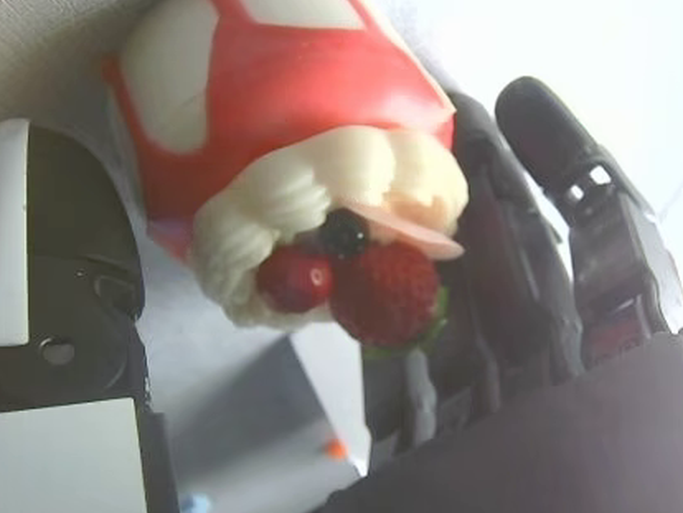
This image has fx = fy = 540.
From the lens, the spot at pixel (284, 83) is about 9.6 centimeters away.
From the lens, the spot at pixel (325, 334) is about 23.4 centimeters away.
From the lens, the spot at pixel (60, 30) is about 10.7 centimeters away.
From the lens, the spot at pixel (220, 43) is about 9.9 centimeters away.
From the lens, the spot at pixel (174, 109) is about 9.9 centimeters away.
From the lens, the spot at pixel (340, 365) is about 22.7 centimeters away.
